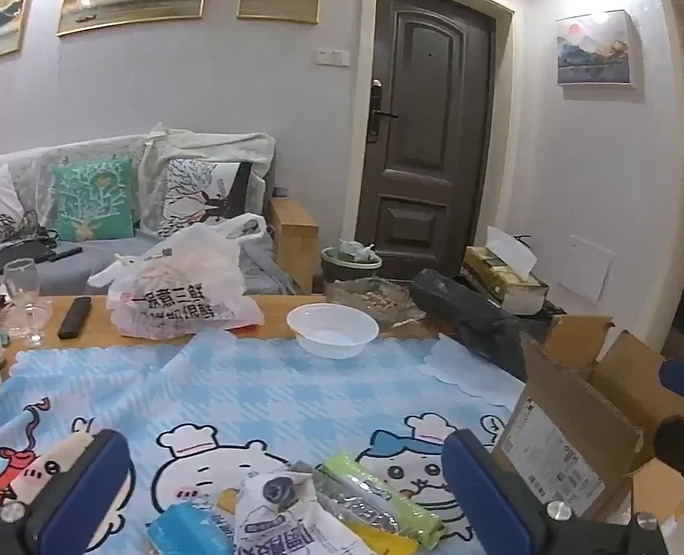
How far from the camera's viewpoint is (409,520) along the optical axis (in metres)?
0.272

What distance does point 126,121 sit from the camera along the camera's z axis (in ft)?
4.922

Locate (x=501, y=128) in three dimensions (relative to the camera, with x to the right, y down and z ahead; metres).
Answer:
(1.054, -0.984, 2.121)

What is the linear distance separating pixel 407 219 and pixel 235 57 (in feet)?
4.563

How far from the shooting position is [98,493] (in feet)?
0.228

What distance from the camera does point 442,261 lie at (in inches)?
97.72

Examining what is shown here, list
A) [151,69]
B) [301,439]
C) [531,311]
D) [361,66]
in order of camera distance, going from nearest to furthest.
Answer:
[301,439], [531,311], [151,69], [361,66]

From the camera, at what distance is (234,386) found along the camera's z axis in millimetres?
444

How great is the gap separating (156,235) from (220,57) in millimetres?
957

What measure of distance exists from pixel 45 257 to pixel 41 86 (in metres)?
1.047

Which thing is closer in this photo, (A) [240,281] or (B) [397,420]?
(B) [397,420]

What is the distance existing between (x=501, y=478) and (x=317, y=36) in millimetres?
2031

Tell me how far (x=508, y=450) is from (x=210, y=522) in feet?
1.022

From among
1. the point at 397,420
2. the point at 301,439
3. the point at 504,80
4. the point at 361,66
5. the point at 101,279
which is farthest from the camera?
the point at 504,80

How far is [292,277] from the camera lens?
3.988ft

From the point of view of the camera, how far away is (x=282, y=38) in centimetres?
158.7

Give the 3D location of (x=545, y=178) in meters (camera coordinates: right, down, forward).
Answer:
(1.244, -0.625, 1.948)

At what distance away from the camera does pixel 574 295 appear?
1734mm

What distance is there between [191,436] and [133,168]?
5.042 ft

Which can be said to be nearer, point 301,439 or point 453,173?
point 301,439

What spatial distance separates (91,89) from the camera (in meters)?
1.385

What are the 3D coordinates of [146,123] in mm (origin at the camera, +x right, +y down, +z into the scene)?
(-922, -798, 1536)

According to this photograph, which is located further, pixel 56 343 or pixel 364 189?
pixel 364 189
